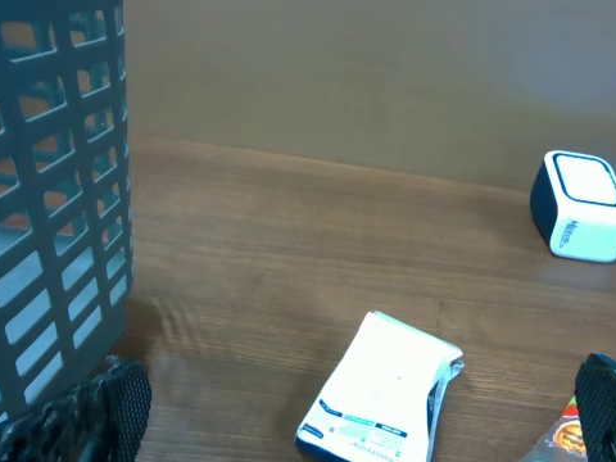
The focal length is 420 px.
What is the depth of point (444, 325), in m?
0.363
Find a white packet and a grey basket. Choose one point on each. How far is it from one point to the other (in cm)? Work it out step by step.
White packet: pixel (371, 419), depth ≈ 25.1 cm
Grey basket: pixel (44, 243), depth ≈ 18.8 cm
Difference across the image ≈ 18.5 cm
Depth difference = 25.1 − 18.8 = 6.3 cm
Straight-line distance = √(difference across the image² + depth difference²) = √(18.5² + 6.3²) = 19.5 cm
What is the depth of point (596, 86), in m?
0.542
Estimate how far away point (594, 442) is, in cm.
8.5
